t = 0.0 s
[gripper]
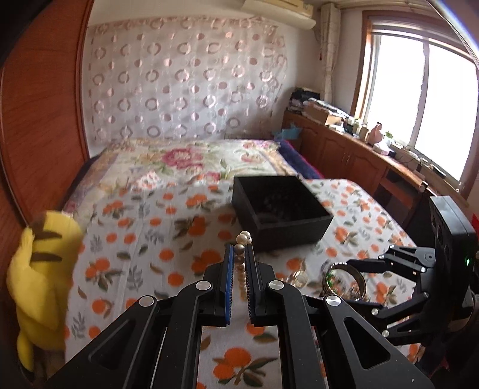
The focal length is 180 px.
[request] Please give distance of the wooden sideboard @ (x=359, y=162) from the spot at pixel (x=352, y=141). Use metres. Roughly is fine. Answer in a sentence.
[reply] A string stretched from the wooden sideboard @ (x=359, y=162) to the spot at pixel (x=352, y=141) would measure 0.2 m.
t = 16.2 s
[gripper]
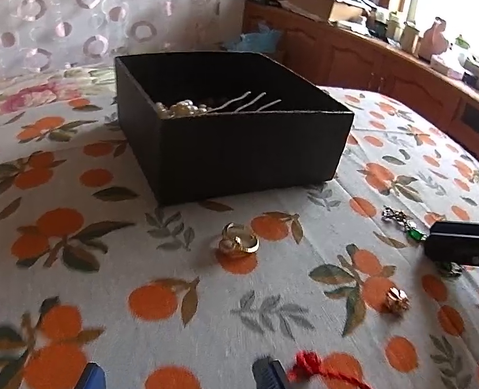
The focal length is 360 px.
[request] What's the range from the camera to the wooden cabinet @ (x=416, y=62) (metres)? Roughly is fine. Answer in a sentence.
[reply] From the viewpoint of this photo, the wooden cabinet @ (x=416, y=62) is 1.3 m away.
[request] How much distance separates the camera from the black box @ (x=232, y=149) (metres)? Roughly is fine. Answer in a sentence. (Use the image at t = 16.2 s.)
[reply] The z-distance from the camera to the black box @ (x=232, y=149) is 0.2 m.
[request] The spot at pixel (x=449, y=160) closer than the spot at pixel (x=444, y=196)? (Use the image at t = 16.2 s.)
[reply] no
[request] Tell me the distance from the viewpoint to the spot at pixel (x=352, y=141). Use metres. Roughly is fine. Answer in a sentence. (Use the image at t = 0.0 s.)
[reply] The distance between the lens and the spot at pixel (x=352, y=141) is 1.3 m.
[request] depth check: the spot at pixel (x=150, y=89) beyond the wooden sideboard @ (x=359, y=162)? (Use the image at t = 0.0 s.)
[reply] yes
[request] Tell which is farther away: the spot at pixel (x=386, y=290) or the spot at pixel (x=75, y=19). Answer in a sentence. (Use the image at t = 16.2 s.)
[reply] Of the spot at pixel (x=386, y=290) and the spot at pixel (x=75, y=19), the one farther from the camera is the spot at pixel (x=75, y=19).
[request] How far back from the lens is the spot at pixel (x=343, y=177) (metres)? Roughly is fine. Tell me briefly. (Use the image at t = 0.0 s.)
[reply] The depth of the spot at pixel (x=343, y=177) is 1.4 m.
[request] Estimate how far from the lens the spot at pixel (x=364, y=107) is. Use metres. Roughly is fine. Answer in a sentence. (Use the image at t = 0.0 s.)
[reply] The scene depth at the spot at pixel (x=364, y=107) is 1.5 m.
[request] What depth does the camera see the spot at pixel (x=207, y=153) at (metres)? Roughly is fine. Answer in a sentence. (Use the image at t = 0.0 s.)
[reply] The distance from the camera to the spot at pixel (x=207, y=153) is 1.2 m.
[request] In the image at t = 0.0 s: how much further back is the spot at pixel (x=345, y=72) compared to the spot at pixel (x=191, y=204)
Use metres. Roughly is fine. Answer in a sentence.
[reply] The spot at pixel (x=345, y=72) sits deeper in the scene than the spot at pixel (x=191, y=204), by 1.1 m.
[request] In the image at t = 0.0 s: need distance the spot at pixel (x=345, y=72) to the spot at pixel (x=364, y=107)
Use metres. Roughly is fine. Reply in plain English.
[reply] Straight-line distance, the spot at pixel (x=345, y=72) to the spot at pixel (x=364, y=107): 0.5 m.
